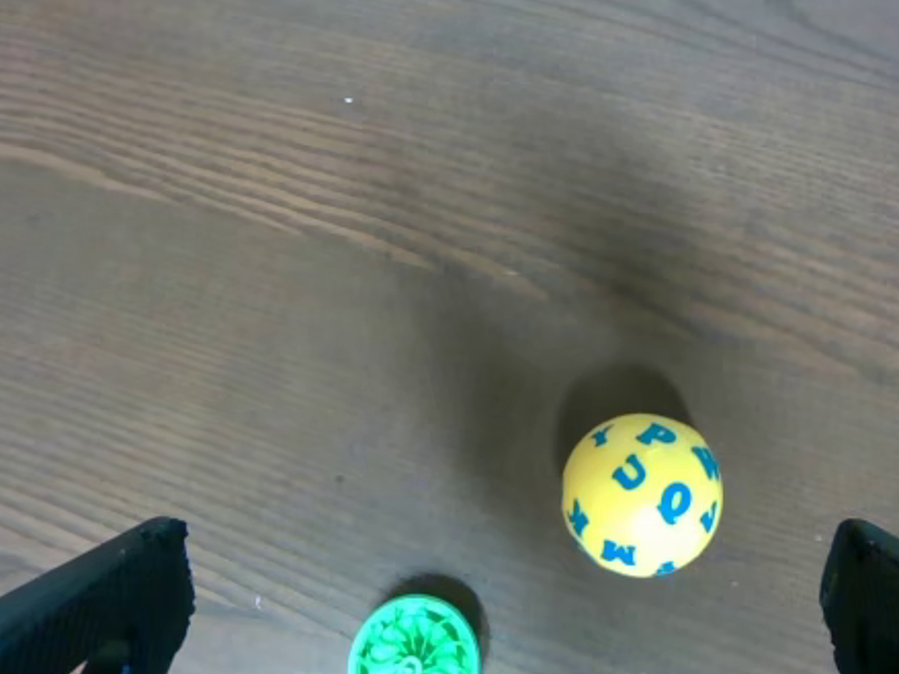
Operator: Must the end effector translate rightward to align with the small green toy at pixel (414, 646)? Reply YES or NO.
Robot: NO
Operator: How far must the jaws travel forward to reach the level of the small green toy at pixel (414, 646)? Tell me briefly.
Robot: Around 10.8 centimetres to go.
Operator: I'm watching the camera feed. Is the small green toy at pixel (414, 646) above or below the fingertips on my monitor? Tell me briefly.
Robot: The small green toy at pixel (414, 646) appears below the fingertips in the image.
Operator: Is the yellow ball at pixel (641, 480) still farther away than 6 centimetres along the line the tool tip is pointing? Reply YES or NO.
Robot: YES
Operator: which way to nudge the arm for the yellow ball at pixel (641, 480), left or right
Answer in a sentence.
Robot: Pretty sure it's right.
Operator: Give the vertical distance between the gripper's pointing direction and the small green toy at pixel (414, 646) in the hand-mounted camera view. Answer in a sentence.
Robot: It's 15.9 centimetres down.
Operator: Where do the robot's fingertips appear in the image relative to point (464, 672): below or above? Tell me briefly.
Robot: In the image, the robot's fingertips are above point (464, 672).
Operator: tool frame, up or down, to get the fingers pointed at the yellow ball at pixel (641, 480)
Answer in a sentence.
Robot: Go down.
